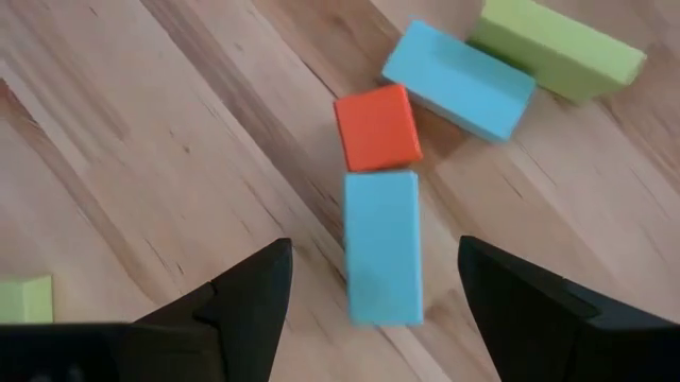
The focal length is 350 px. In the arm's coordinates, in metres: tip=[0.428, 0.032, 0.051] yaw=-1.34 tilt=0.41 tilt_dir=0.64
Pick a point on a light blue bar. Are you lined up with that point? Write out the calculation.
Light blue bar: at (384, 260)
Going straight down, the gripper lands at: (385, 240)
Gap right in the image ≈ -0.001 m
Gap up in the image ≈ -0.007 m
Image right, in the arm's axes = (cos(yaw), sin(yaw)) = (cos(-1.34), sin(-1.34)) = (0.229, -0.973)
Image up, in the arm's axes = (-sin(yaw), cos(yaw)) = (0.973, 0.229)
Move = gap right × image right + gap up × image up = -0.001 × (0.229, -0.973) + (-0.007) × (0.973, 0.229) = (-0.007, -0.001) m
New position = tip + move = (0.428, 0.032) + (-0.007, -0.001) = (0.421, 0.031) m
Length of the move = √((-0.007)² + (-0.001)²) = 0.007 m
Lined up (within 0.02 m)? 0.007 < 0.02, so yes
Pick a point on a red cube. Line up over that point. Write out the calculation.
Red cube: at (374, 126)
Going straight down, the gripper lands at: (385, 240)
Gap right in the image ≈ -0.005 m
Gap up in the image ≈ 0.045 m
Image right, in the arm's axes = (cos(yaw), sin(yaw)) = (cos(-1.34), sin(-1.34)) = (0.229, -0.973)
Image up, in the arm's axes = (-sin(yaw), cos(yaw)) = (0.973, 0.229)
Move = gap right × image right + gap up × image up = -0.005 × (0.229, -0.973) + 0.045 × (0.973, 0.229) = (0.043, 0.015) m
New position = tip + move = (0.428, 0.032) + (0.043, 0.015) = (0.471, 0.047) m
Length of the move = √(0.043² + 0.015²) = 0.046 m
Lined up already (within 0.02 m)? 0.046 ≥ 0.02, so no
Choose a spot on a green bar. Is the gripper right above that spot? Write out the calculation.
Green bar: at (558, 42)
Going straight down, the gripper lands at: (385, 240)
Gap right in the image ≈ 0.064 m
Gap up in the image ≈ 0.075 m
Image right, in the arm's axes = (cos(yaw), sin(yaw)) = (cos(-1.34), sin(-1.34)) = (0.229, -0.973)
Image up, in the arm's axes = (-sin(yaw), cos(yaw)) = (0.973, 0.229)
Move = gap right × image right + gap up × image up = 0.064 × (0.229, -0.973) + 0.075 × (0.973, 0.229) = (0.088, -0.045) m
New position = tip + move = (0.428, 0.032) + (0.088, -0.045) = (0.516, -0.013) m
Length of the move = √(0.088² + (-0.045)²) = 0.099 m
Lined up (within 0.02 m)? 0.099 ≥ 0.02, so no
